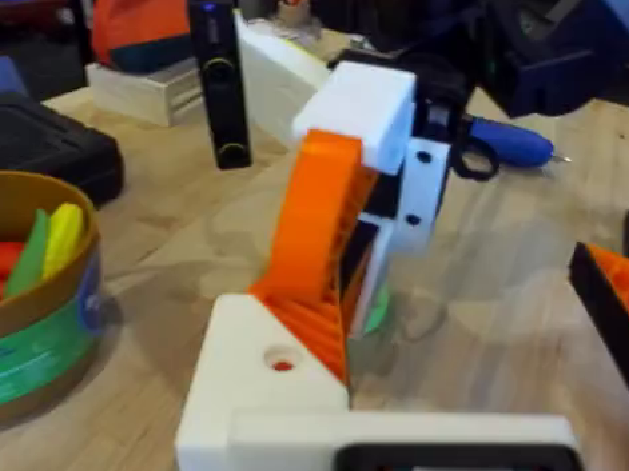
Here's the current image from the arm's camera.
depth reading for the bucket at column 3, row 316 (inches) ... 9.6
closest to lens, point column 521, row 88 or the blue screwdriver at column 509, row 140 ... point column 521, row 88
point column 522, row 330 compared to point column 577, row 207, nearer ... point column 522, row 330
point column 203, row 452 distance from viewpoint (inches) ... 3.6
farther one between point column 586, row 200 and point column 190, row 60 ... point column 190, row 60
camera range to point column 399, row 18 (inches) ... 10.8
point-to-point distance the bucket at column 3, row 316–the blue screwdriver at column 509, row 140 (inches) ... 21.3
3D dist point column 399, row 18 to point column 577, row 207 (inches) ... 14.8
